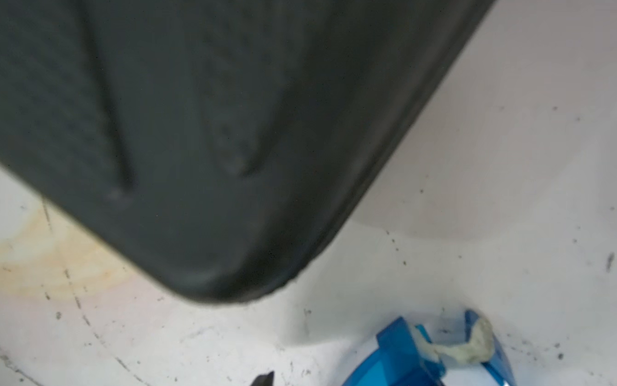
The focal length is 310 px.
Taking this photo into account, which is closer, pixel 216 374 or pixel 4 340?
pixel 216 374

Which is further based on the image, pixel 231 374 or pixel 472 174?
pixel 231 374

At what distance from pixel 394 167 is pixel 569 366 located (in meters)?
0.078

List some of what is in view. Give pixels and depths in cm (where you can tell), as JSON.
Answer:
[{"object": "case", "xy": [191, 87]}, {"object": "watch", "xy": [400, 360], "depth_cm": 8.0}]

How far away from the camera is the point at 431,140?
85 mm

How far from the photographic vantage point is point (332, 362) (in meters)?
0.103

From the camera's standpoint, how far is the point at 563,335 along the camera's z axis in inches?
3.24

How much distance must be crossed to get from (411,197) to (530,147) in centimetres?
3.4

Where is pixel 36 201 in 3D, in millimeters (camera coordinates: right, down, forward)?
(-99, 4, 124)

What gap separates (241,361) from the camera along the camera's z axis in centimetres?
11.3

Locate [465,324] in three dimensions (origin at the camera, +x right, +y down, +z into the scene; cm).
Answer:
(4.9, 3.8, 9.0)

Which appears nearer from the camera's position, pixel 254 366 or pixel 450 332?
pixel 450 332

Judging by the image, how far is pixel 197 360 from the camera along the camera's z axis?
118 millimetres

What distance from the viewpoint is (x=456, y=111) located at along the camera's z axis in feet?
0.270

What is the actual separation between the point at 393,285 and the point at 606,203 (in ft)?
0.203

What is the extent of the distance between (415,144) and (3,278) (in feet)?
0.540

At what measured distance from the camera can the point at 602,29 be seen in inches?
2.81

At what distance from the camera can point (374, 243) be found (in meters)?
0.094
